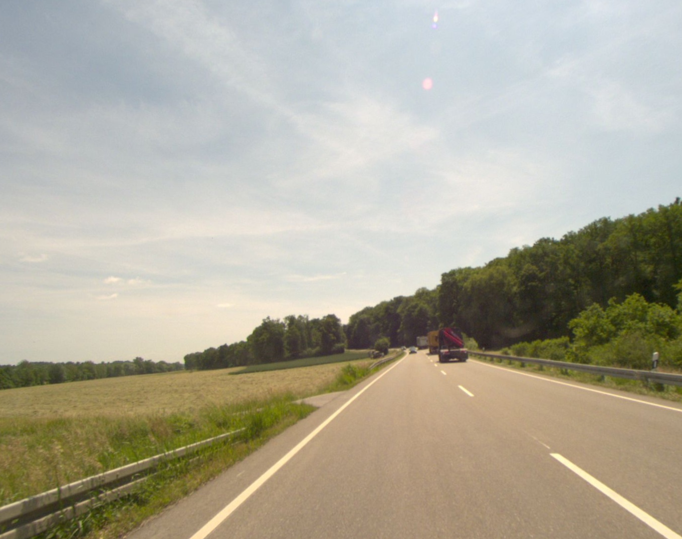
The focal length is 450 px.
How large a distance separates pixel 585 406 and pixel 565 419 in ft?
6.98

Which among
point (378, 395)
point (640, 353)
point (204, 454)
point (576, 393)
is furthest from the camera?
point (640, 353)

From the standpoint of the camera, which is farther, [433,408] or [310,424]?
[433,408]

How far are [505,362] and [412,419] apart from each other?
2700 cm

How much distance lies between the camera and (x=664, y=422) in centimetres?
806

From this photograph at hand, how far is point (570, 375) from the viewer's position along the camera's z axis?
19082mm

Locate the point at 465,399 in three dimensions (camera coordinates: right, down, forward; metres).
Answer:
(3.99, 4.07, 13.58)

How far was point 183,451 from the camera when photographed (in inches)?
247

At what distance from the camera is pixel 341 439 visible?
8.25m

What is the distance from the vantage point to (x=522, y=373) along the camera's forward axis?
23.3 metres

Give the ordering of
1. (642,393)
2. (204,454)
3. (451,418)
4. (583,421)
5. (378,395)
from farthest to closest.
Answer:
(378,395)
(642,393)
(451,418)
(583,421)
(204,454)

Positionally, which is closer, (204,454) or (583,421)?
(204,454)

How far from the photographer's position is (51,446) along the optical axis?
1833 cm

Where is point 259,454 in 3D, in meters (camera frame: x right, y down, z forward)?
(-1.33, 3.08, 7.34)

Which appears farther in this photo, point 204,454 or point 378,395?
point 378,395

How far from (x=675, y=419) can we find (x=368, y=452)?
6614 millimetres

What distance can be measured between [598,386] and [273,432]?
12.0 metres

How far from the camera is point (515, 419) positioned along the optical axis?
945 centimetres

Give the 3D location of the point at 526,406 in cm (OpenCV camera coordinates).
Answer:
(501, 363, 1125)

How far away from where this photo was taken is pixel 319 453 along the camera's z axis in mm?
7222

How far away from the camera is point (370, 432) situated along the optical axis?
8910mm

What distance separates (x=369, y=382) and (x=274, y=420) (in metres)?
13.7

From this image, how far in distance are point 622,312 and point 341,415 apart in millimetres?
31803
